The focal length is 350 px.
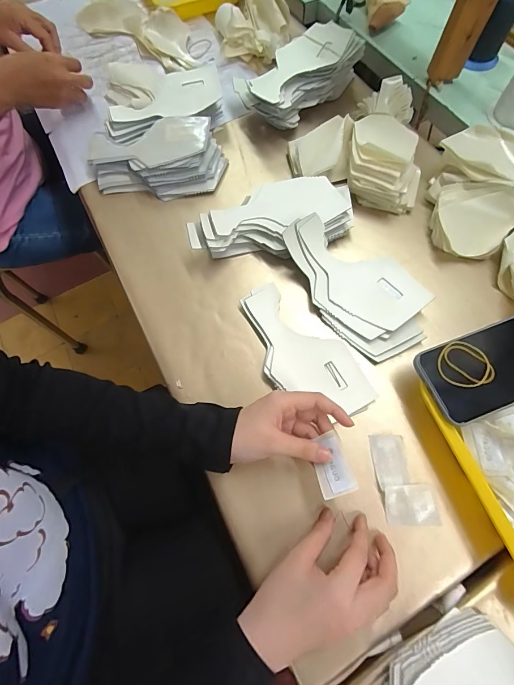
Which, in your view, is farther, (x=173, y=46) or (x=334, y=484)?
(x=173, y=46)

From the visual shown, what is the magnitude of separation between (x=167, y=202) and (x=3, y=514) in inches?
16.35

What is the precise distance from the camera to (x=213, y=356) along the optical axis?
1.436 feet

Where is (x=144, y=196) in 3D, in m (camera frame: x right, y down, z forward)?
(-0.177, -0.234, 0.512)

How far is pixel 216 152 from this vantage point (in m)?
0.51

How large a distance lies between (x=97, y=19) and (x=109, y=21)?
2.7 cm

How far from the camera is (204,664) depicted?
13.45 inches

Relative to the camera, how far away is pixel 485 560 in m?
0.37

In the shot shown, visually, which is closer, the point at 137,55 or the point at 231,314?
the point at 231,314

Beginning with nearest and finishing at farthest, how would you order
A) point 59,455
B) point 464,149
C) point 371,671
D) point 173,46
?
1. point 371,671
2. point 59,455
3. point 464,149
4. point 173,46

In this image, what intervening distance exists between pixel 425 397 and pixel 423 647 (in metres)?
0.21

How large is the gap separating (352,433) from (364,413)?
2.5 cm

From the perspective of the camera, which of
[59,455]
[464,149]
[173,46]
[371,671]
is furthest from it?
[173,46]

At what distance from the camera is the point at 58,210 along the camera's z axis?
667mm

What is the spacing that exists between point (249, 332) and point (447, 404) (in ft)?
0.76

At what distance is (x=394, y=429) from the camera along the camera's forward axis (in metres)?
0.40

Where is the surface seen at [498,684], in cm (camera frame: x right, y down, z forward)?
(19.4, 26.9, 32.1)

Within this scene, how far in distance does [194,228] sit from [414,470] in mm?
378

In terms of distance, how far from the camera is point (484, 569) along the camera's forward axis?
1.202ft

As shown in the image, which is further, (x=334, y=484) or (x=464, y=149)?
(x=464, y=149)

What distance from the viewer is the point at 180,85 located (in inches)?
19.95

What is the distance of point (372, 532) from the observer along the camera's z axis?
1.228ft

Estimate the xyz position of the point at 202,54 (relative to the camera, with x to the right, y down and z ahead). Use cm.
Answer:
(-10.3, -55.4, 58.9)
